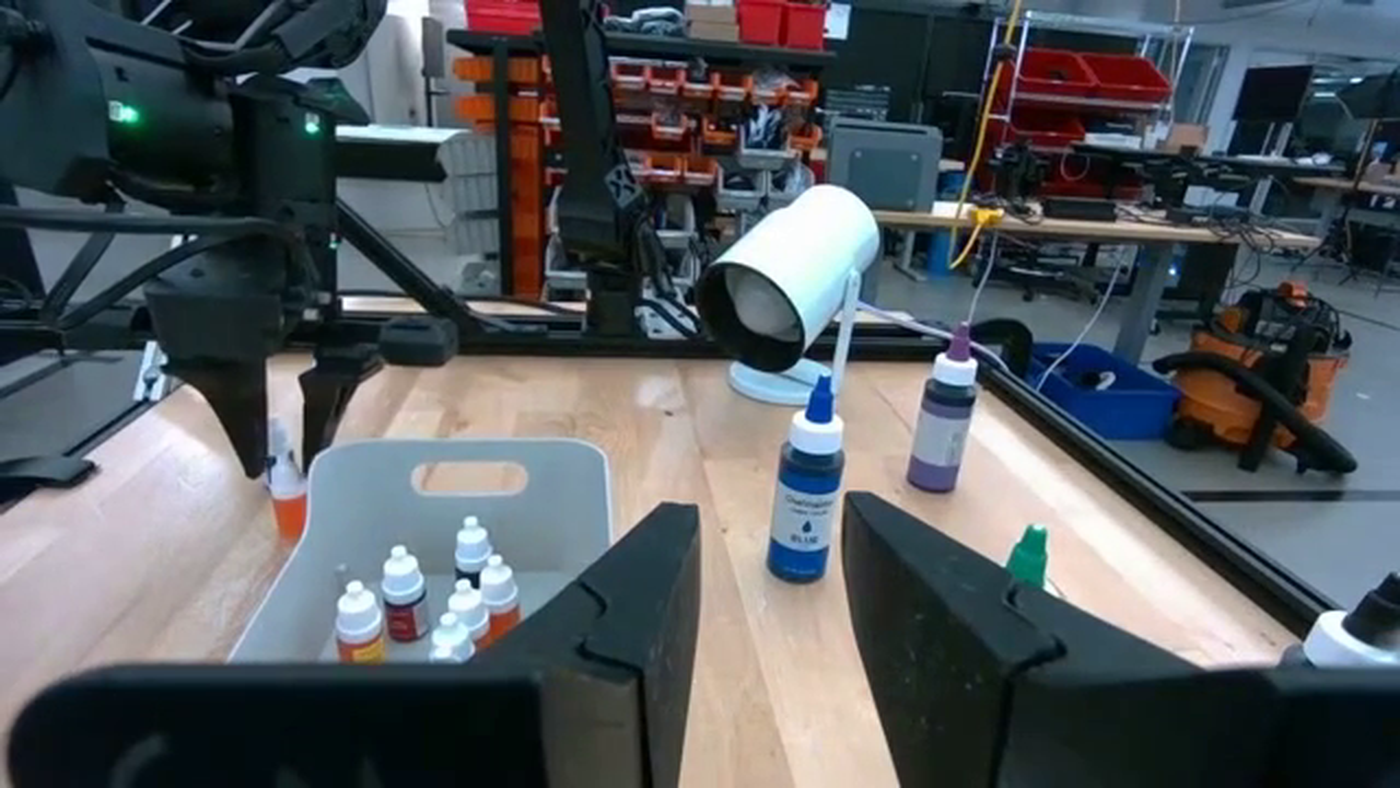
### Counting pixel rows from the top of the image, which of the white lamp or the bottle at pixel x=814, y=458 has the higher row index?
the bottle

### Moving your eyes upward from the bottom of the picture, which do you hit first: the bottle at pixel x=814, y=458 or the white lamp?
the bottle

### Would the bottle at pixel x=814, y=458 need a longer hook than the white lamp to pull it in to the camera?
no

